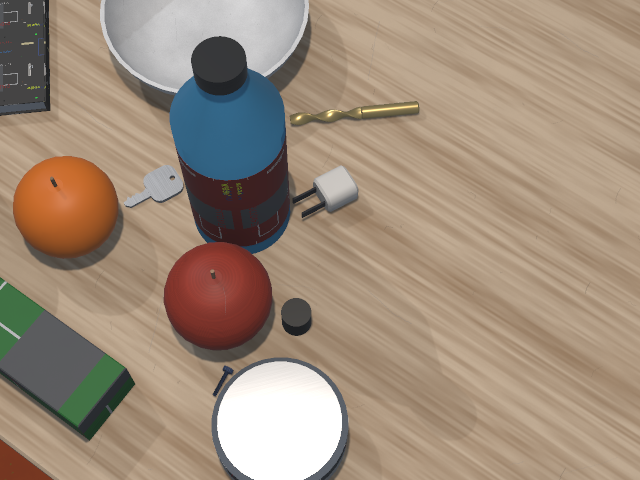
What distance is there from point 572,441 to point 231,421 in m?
0.22

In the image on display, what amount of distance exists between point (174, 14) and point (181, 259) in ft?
0.76

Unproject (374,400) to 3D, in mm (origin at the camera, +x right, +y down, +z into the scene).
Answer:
(36, 105, 678)

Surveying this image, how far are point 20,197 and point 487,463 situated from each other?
0.35m

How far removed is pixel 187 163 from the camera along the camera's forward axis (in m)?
0.62

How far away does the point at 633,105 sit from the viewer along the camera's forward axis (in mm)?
770

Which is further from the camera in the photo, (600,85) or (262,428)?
(600,85)

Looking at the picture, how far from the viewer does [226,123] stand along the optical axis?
1.912ft

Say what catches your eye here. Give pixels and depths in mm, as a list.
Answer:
- bottle (232, 148): 593 mm

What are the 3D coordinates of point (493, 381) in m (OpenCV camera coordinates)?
(0.115, 0.094, 0.683)

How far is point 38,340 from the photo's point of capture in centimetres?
65.6

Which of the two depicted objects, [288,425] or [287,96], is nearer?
[288,425]

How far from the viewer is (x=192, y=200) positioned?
2.210 feet

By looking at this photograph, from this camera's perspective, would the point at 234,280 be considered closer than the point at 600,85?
Yes

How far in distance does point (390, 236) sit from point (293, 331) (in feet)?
0.33

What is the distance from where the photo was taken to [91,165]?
69.1cm

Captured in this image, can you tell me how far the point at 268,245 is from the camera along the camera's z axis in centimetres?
72.0

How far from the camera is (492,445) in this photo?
2.184ft
